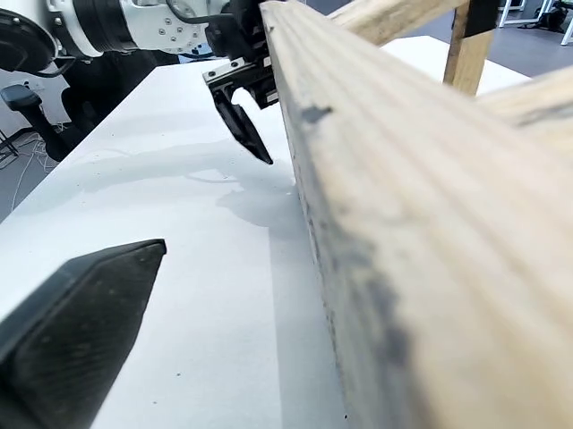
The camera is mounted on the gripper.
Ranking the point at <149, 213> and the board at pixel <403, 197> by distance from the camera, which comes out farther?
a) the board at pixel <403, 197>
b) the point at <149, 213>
b
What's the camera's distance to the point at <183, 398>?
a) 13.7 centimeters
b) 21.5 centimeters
a
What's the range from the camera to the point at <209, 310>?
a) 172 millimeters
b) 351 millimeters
a
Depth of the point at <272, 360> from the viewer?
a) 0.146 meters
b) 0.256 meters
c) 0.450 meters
a
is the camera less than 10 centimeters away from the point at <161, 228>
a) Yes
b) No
b
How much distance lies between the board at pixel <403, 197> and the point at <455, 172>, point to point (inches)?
0.4 inches.
